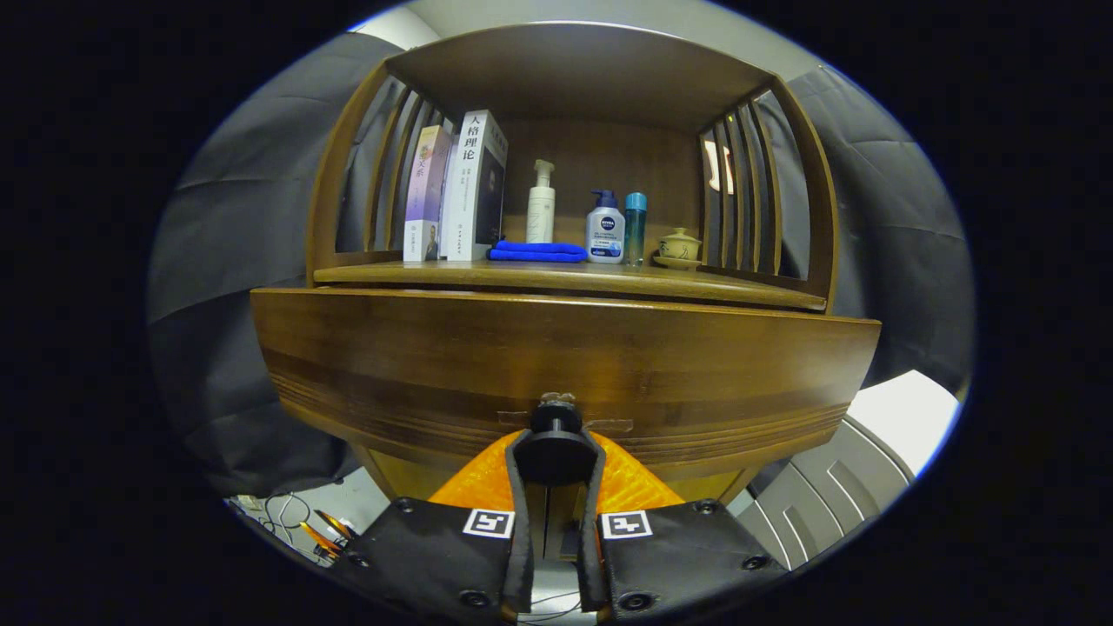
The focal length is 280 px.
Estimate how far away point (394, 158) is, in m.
0.292
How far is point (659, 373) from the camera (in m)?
0.145
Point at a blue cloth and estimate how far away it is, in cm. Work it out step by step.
Location: (550, 253)
Edge pixels: (489, 250), (586, 253)
Size in pixels = √((586 - 489)² + (253 - 250)²) = 97 px
Physical size ≈ 13.1 cm
Depth = focal length × physical size / size in pixels = 280 × 13.1 / 97 = 37.8 cm
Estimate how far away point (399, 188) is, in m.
0.319
